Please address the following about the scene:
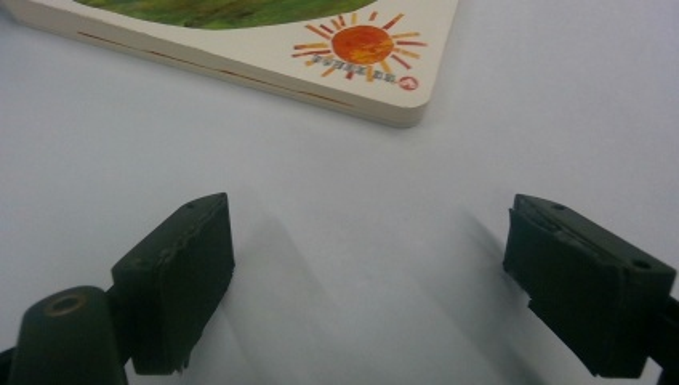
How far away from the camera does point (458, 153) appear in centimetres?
12.1

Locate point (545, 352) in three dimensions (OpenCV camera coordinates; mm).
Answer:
(54, 42, 90)

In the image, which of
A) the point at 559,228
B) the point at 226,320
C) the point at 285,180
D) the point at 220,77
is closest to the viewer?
the point at 559,228

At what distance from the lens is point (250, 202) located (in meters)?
0.111

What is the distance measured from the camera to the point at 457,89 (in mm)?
136

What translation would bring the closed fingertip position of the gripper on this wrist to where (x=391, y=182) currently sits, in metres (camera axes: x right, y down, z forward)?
(0.009, -0.010, 0.003)

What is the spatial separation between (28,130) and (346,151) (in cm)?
11.4

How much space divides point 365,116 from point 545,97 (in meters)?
0.071

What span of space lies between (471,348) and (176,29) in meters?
0.150

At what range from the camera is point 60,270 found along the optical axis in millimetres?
99

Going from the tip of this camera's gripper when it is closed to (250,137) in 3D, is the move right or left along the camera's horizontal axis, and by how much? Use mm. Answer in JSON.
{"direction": "left", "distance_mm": 40}

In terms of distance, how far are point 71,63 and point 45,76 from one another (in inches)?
0.41

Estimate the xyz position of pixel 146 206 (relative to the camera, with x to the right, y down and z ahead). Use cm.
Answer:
(-6.1, 0.4, 10.9)

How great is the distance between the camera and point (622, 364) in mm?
61

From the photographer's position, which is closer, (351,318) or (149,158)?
(351,318)

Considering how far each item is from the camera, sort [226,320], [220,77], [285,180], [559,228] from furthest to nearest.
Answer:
1. [220,77]
2. [285,180]
3. [226,320]
4. [559,228]

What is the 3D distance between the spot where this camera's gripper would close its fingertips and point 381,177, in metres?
0.013

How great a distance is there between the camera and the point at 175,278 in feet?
0.197

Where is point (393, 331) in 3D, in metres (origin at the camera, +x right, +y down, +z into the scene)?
(0.014, 0.037, 0.092)

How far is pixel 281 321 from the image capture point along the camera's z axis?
93 millimetres

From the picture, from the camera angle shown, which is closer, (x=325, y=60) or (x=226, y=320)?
(x=226, y=320)

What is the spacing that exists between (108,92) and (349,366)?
0.131 meters

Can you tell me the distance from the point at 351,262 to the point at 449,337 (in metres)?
0.033

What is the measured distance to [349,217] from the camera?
0.356ft

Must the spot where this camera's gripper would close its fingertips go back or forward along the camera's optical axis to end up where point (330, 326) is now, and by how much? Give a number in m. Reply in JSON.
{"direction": "back", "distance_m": 0.019}

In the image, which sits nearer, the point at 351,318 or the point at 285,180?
the point at 351,318

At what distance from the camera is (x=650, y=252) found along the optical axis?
4.11 inches
